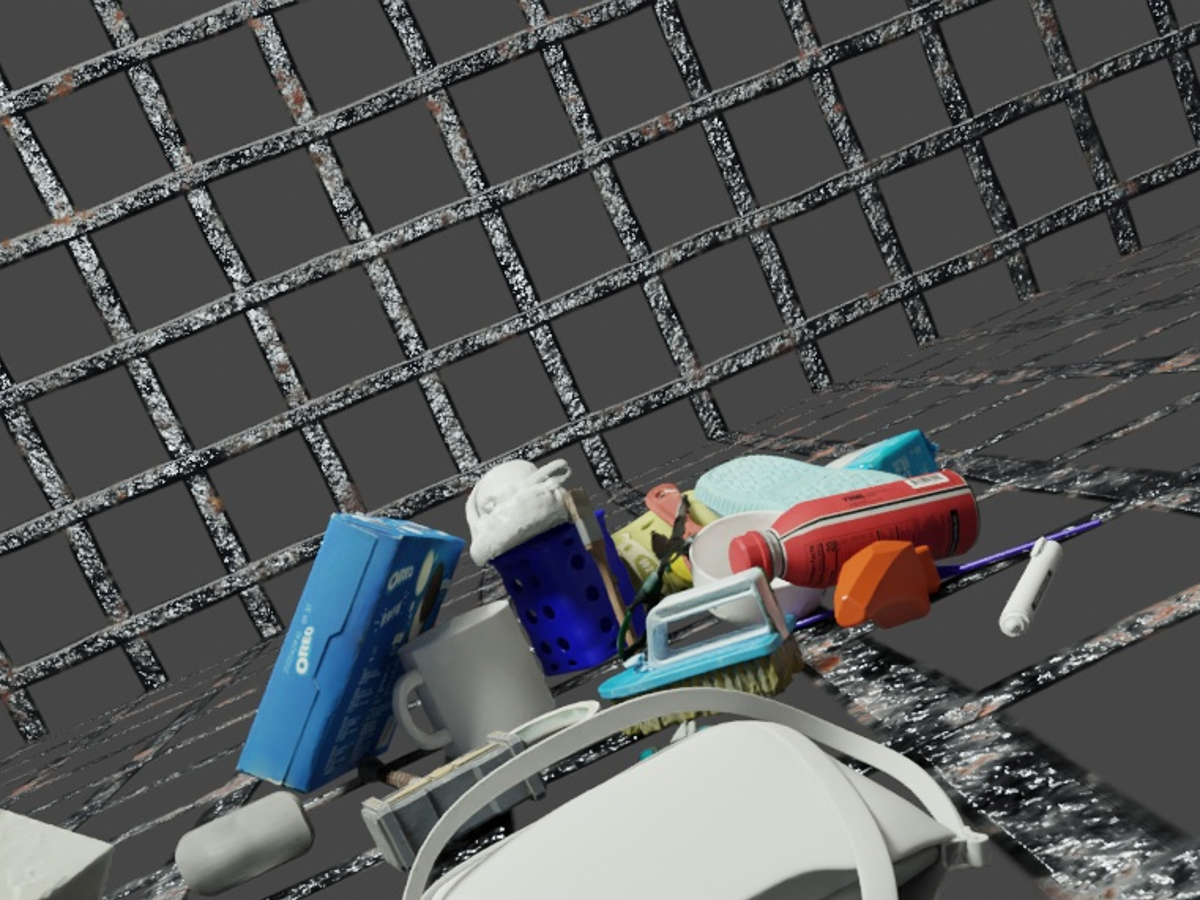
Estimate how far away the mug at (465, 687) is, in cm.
109.8
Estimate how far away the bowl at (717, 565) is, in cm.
106.4
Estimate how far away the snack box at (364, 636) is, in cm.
111.4
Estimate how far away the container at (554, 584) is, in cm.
123.7
